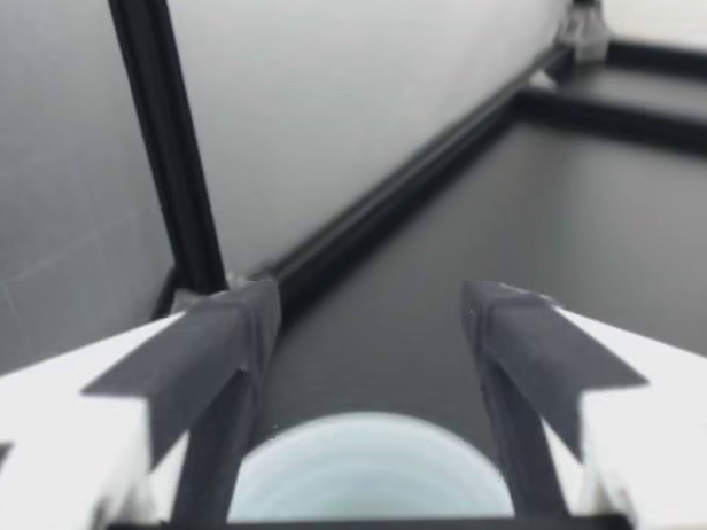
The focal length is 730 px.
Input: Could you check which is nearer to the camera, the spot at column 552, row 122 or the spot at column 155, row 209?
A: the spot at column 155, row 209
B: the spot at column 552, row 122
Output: A
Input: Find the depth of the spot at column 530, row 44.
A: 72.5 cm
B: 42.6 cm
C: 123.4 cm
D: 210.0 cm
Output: A
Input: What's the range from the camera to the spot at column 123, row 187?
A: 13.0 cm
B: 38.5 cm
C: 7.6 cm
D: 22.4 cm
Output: B
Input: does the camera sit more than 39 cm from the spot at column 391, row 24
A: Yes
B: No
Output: A
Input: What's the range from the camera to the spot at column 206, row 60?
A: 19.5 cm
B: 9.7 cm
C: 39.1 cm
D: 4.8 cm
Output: C
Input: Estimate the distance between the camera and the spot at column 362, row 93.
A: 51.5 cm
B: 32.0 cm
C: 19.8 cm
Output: A
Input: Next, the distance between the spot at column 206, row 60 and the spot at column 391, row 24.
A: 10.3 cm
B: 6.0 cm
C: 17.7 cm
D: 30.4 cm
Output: C
